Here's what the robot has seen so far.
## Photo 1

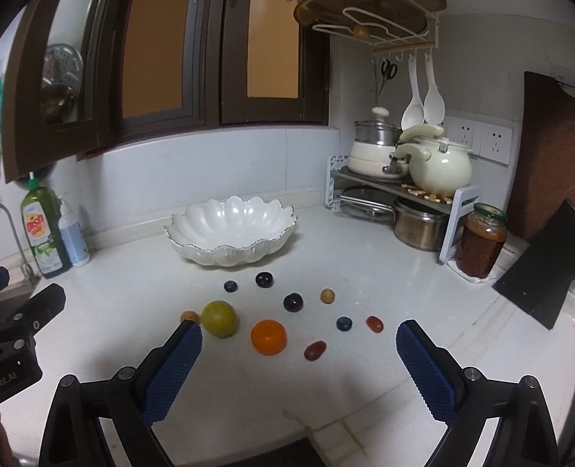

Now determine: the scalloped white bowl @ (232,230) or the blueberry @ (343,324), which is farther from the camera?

scalloped white bowl

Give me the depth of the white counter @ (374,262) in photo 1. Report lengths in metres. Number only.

0.475

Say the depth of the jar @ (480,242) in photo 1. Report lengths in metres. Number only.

0.369

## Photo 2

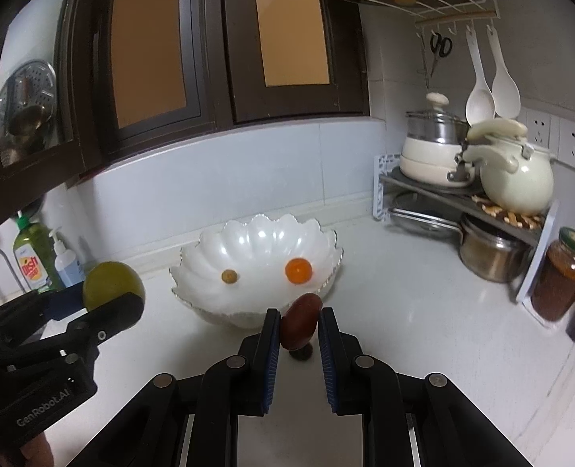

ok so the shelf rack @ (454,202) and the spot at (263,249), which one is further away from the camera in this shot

spot at (263,249)

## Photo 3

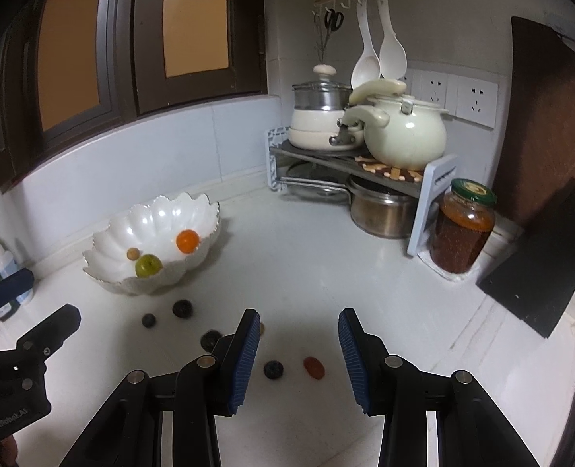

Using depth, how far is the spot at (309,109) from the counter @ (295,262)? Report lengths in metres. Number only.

0.306

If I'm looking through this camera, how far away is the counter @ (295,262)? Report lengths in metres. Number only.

0.402

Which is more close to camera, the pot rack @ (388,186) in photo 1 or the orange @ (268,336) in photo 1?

orange

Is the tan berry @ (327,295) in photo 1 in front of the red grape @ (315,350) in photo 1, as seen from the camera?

No.

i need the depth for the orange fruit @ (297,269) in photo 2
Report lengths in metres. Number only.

0.390

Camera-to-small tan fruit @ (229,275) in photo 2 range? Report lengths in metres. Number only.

0.414

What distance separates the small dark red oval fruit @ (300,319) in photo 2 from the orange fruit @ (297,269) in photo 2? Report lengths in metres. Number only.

0.280

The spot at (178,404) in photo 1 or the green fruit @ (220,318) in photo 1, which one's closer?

spot at (178,404) in photo 1

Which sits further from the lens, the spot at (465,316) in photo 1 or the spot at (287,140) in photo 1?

spot at (287,140) in photo 1

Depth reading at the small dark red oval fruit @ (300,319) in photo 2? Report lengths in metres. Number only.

0.111

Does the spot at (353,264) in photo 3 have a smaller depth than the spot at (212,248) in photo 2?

Yes.

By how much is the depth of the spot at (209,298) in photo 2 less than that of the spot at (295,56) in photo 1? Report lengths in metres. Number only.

0.263

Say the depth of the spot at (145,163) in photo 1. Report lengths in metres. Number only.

0.532

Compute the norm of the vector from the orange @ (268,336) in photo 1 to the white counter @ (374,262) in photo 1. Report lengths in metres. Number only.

0.293

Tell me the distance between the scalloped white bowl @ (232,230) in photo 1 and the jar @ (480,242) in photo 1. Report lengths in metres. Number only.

0.562

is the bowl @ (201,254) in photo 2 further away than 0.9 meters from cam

No.

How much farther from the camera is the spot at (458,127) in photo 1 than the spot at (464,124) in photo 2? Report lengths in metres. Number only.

0.138

